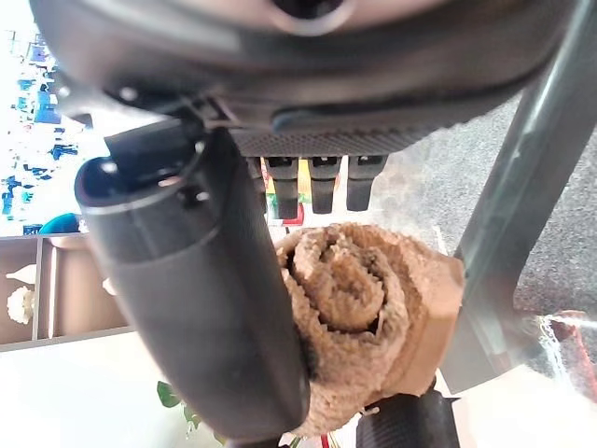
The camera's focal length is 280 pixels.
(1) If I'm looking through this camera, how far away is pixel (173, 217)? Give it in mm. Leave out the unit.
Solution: 65
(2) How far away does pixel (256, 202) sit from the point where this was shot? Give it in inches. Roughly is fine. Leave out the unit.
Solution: 3
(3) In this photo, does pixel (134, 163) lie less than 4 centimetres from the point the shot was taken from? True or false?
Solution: false
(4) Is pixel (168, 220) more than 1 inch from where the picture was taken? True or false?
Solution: true
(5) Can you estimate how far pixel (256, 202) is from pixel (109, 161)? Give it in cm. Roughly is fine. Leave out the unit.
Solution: 4
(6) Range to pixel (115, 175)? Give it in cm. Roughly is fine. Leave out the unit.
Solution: 6
